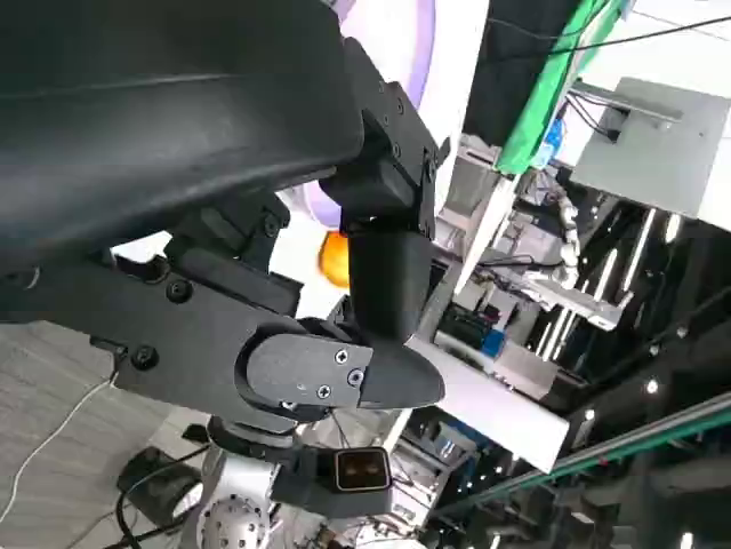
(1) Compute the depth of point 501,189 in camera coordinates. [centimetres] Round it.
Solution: 128 centimetres or so.
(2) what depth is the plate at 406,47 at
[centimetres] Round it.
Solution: Roughly 38 centimetres from the viewpoint.
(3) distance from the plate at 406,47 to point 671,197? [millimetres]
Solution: About 1182 millimetres, straight-line.
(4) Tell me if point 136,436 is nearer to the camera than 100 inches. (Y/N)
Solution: Y
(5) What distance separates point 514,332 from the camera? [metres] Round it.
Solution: The camera is 5.00 metres from point 514,332.
